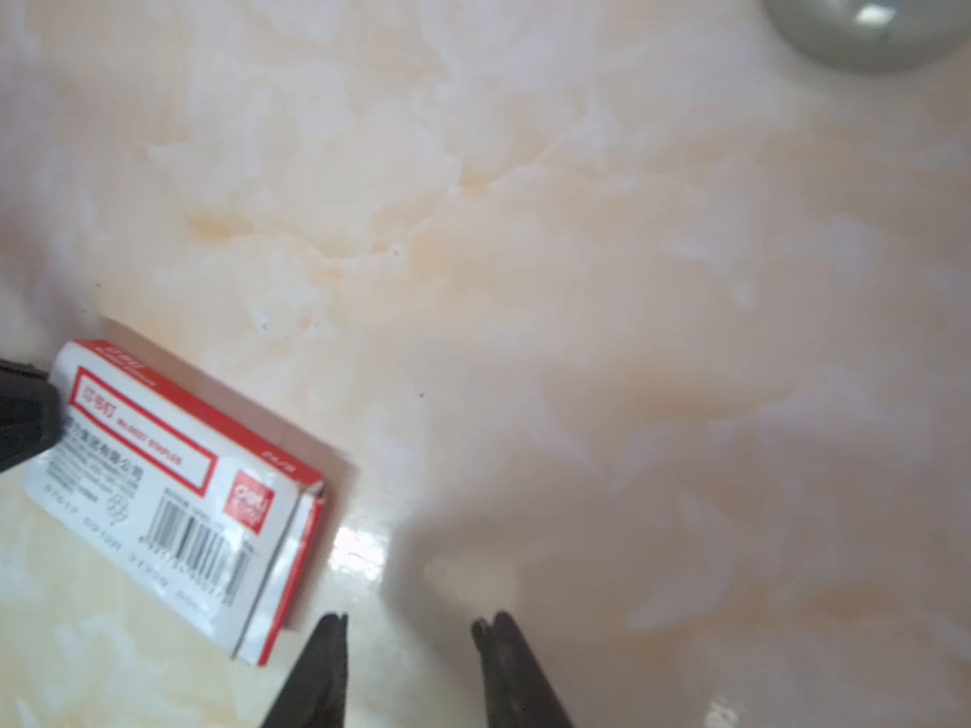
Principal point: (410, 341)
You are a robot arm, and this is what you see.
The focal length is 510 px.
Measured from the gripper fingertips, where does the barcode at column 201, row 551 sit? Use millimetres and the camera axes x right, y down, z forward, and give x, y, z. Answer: (-44, -10, 16)
